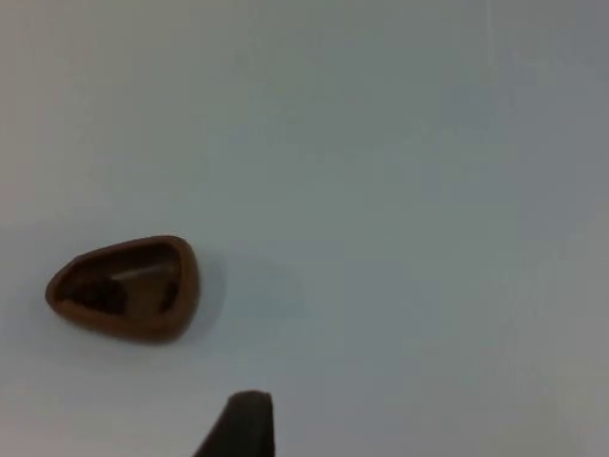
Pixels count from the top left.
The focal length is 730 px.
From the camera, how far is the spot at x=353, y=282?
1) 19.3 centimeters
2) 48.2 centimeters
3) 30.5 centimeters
2
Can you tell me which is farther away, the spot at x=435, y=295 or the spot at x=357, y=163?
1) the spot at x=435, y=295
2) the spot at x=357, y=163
2
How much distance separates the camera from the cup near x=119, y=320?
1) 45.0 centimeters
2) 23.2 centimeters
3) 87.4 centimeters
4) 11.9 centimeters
1
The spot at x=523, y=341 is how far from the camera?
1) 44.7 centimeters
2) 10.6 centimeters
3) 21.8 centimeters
1
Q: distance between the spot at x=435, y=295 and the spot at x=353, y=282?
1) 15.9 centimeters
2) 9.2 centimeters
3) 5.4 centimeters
3
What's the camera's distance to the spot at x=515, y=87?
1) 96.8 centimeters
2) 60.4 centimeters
2
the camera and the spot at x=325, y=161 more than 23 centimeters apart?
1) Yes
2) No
1
